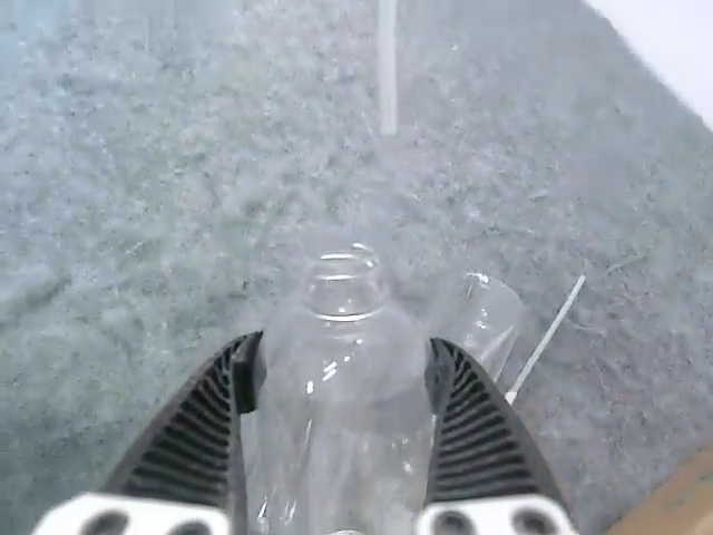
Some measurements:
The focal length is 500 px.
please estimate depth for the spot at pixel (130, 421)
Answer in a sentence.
The depth is 20 centimeters.

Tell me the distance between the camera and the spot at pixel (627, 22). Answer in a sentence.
That's 41 centimeters.

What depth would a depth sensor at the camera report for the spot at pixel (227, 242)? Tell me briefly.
Close to 24 centimeters.

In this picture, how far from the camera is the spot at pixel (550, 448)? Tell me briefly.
Looks like 24 centimeters.

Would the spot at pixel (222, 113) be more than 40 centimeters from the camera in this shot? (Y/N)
N.

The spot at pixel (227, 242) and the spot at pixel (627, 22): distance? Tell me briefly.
roughly 38 centimeters

